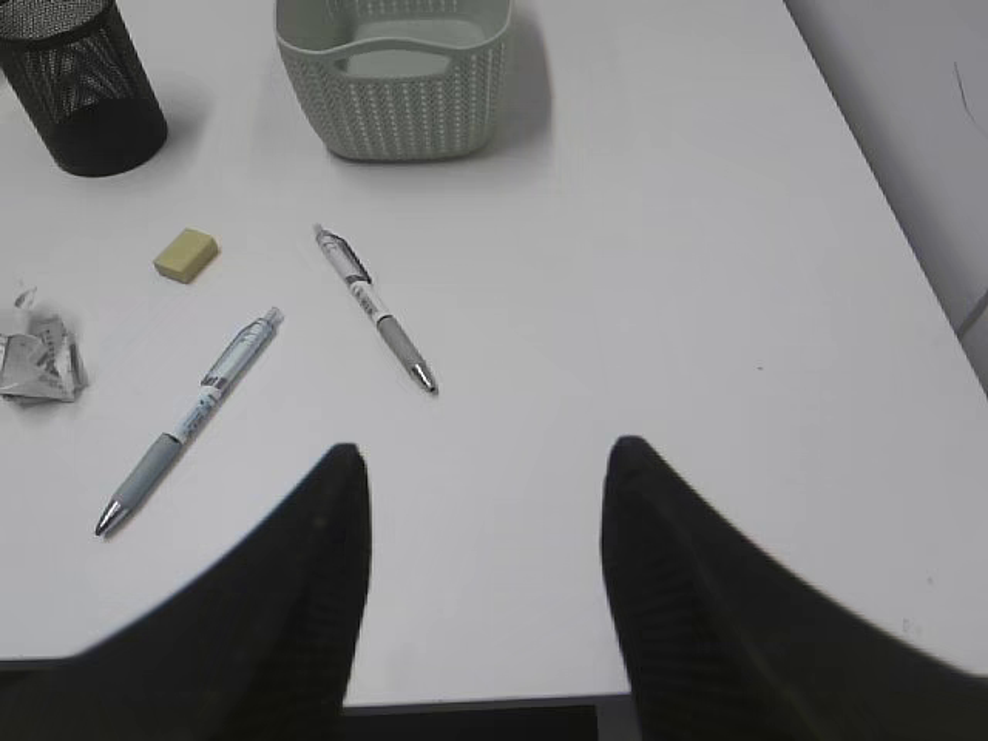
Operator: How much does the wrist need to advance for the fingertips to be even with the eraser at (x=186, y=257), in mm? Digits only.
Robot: 336
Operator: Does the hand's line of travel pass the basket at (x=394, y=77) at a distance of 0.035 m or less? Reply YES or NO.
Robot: NO
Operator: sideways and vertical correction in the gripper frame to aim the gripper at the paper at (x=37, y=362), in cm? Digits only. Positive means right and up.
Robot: [-23, -10]
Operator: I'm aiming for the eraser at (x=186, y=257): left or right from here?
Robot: left
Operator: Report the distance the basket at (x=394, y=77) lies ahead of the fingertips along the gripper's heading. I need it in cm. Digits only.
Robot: 38
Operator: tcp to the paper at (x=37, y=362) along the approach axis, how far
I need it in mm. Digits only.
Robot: 262
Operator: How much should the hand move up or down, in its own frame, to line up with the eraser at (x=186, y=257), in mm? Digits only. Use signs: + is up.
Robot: -67
